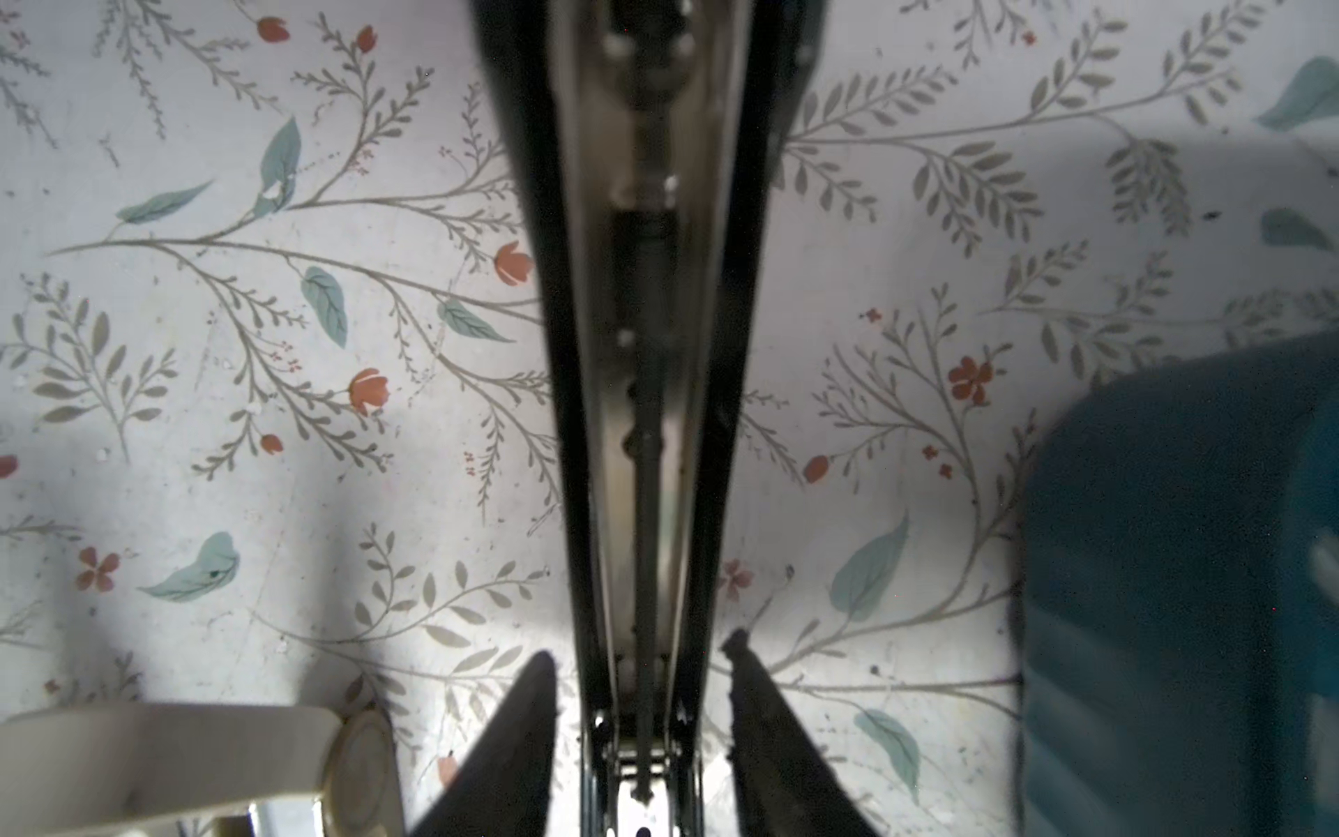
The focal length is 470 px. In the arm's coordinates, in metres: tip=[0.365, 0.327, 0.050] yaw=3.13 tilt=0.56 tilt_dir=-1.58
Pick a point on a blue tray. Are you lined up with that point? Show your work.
Blue tray: pixel (1174, 579)
Spot straight below the gripper: (640, 611)
Offset right in the picture ≈ 0.102 m
Offset up in the picture ≈ 0.019 m
Picture right, in the arm's axes = (cos(yaw), sin(yaw)) = (cos(3.13), sin(3.13)) = (-1.000, 0.012)
Picture up, in the arm's axes = (-sin(yaw), cos(yaw)) = (-0.012, -1.000)
Move = offset right * picture right + offset up * picture up = 0.102 * (-1.000, 0.012) + 0.019 * (-0.012, -1.000) = (-0.102, -0.018) m
Goal = tip + move = (0.365, 0.327) + (-0.102, -0.018) = (0.263, 0.309) m
Distance to move = sqrt((-0.102)^2 + (-0.018)^2) = 0.104 m
Lined up (within 0.02 m)? 0.104 >= 0.02, so no
